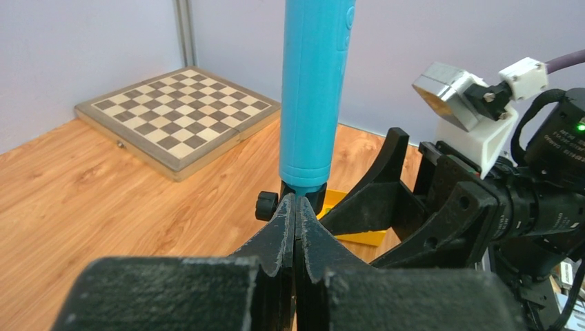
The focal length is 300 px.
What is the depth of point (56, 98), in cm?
53.4
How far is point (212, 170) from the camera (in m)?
0.469
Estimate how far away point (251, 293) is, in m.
0.032
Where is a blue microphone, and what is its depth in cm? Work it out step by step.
Pixel: (313, 90)
Endpoints: (282, 94), (340, 97)
Size in the image = √((340 - 282)² + (97 - 94)²) = 58 px
True size ≈ 2.8 cm
Depth = focal length · true size / size in the image = 300 · 2.8 / 58 = 14.5 cm
